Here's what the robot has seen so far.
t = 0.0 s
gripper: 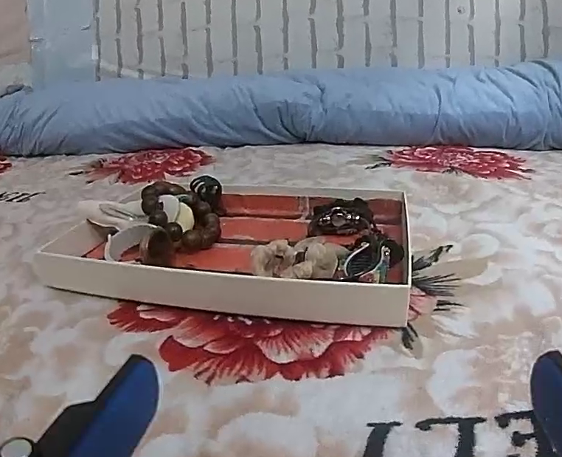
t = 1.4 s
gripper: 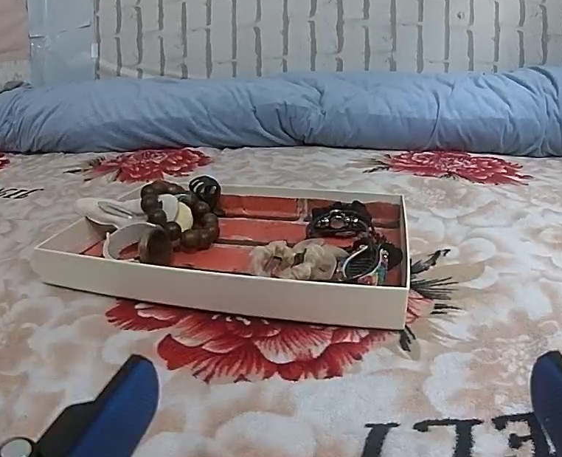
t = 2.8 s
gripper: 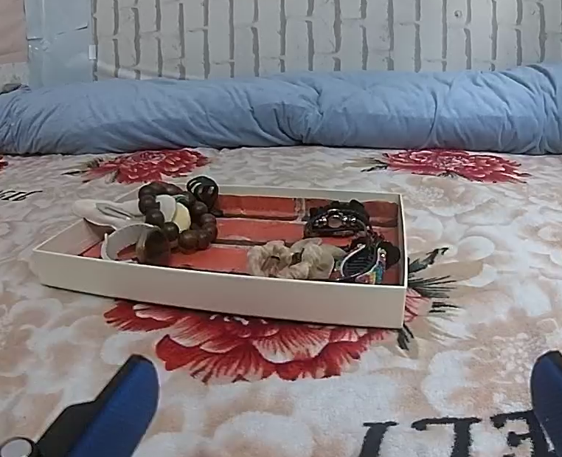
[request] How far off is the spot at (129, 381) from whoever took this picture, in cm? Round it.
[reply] 10
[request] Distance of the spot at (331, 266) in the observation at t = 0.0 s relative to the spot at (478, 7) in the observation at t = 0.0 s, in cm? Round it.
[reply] 117
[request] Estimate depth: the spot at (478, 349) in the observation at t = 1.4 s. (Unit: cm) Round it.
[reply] 28
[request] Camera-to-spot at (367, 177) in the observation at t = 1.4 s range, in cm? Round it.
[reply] 67
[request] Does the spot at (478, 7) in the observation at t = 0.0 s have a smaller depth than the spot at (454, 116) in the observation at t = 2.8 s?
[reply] no
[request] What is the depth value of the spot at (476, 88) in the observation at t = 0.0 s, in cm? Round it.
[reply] 88
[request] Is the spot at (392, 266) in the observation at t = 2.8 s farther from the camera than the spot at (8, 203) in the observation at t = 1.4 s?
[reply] no
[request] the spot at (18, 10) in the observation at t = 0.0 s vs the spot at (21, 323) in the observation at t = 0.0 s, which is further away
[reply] spot at (18, 10) in the observation at t = 0.0 s
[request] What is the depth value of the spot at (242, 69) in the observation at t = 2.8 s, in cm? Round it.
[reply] 133
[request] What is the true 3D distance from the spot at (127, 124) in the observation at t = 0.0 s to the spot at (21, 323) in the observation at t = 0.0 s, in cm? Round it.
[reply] 73
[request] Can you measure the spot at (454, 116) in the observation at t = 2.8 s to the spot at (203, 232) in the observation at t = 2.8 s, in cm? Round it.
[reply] 64
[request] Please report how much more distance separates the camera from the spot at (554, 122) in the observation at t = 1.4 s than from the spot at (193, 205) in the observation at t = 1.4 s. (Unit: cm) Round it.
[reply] 32
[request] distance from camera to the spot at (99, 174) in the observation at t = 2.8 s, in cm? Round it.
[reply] 83
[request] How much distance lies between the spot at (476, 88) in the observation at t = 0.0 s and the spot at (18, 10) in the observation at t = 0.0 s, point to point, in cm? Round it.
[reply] 142
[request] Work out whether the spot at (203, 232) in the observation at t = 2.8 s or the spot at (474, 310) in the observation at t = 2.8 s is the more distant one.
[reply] spot at (203, 232) in the observation at t = 2.8 s
